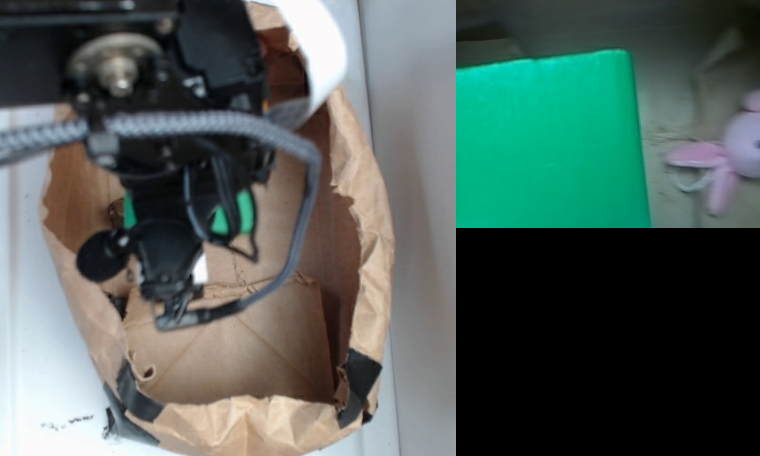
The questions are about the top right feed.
1. Estimate the camera's range to the spot at column 589, row 45. Don't use digits.
nine inches
2. Say the depth of the spot at column 653, row 171. Don't use digits.
eight inches
3. Let me know whether the spot at column 658, row 70 is farther from the camera than 4 inches.
yes
4. How far is it from the spot at column 598, row 38 over to the spot at column 653, row 171? Don't use digits.
three inches
